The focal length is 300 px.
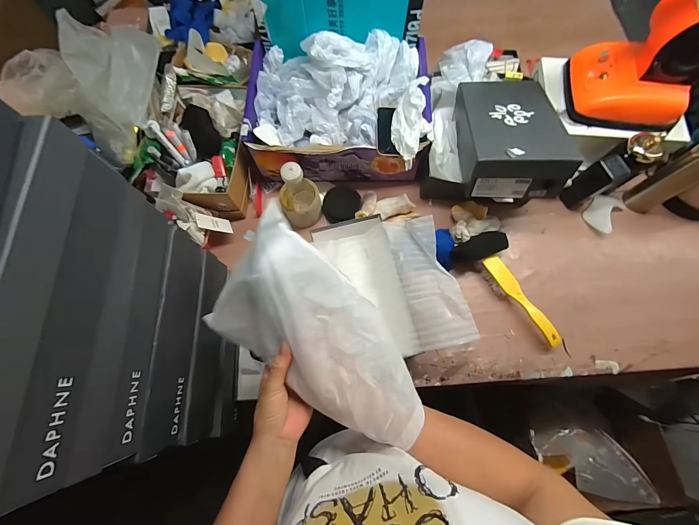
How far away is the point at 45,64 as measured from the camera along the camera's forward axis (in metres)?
0.715

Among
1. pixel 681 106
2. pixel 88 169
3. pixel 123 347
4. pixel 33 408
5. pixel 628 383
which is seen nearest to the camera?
pixel 33 408

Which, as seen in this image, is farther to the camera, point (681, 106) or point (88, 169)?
point (681, 106)

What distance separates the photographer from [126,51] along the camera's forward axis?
62.9 cm

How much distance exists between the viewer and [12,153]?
0.781 ft

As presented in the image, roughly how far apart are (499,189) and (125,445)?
692mm

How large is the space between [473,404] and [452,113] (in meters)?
1.097

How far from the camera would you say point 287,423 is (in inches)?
14.40

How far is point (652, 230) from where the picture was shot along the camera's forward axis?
27.54 inches

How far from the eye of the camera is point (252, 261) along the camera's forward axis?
35.2cm

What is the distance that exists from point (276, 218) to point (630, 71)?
2.518ft

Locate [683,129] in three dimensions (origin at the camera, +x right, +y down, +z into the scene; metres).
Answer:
(0.725, -0.289, 0.653)

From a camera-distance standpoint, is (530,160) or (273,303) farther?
(530,160)

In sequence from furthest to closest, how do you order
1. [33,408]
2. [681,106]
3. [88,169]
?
[681,106]
[88,169]
[33,408]

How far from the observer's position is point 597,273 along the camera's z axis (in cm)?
68.7

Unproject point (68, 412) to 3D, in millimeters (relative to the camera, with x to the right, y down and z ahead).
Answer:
(-241, 129, 259)

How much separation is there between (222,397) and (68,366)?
331mm

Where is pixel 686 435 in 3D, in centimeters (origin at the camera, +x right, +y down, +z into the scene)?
(96.2, 49.4, 86.0)

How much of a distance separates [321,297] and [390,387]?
0.132m

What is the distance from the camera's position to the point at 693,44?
52.6 cm

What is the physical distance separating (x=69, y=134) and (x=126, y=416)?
28.8 cm

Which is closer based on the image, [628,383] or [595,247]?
[595,247]

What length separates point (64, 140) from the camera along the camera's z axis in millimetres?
264
